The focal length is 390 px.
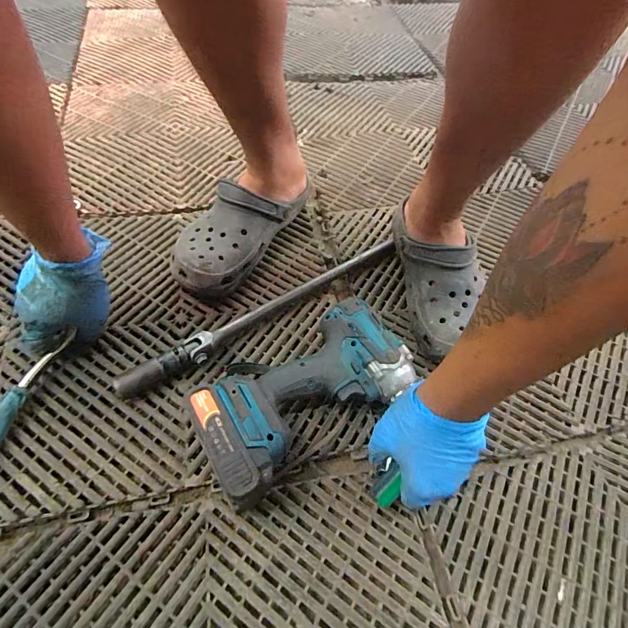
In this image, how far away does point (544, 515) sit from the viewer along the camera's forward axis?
38.8cm

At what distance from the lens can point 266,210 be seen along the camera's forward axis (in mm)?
534

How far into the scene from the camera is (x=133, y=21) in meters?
0.972

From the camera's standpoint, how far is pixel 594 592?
35.1 cm

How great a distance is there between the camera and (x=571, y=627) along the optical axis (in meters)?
0.337

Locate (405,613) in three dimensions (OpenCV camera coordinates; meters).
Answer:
(0.079, 0.259, 0.340)

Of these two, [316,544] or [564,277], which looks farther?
[316,544]

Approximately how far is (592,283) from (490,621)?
32.3 centimetres

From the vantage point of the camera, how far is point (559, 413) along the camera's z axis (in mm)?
461

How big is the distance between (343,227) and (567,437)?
1.311 feet

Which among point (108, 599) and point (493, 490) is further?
point (493, 490)

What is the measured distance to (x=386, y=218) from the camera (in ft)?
2.066

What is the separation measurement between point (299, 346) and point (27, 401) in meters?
0.301

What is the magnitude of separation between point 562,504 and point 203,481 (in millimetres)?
362

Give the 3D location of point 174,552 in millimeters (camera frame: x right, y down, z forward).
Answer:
(-127, 217, 357)

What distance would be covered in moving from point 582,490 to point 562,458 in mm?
34

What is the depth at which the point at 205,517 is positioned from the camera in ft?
1.233

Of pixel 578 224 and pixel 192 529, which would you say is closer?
pixel 578 224

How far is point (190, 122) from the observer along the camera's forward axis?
0.741 meters

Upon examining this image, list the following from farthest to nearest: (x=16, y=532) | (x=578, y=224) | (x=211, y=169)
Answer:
(x=211, y=169) > (x=16, y=532) > (x=578, y=224)

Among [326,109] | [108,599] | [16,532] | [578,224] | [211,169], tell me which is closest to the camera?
[578,224]

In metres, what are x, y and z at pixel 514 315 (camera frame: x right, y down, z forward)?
(0.111, 0.001, 0.216)

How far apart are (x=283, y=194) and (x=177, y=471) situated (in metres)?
0.369
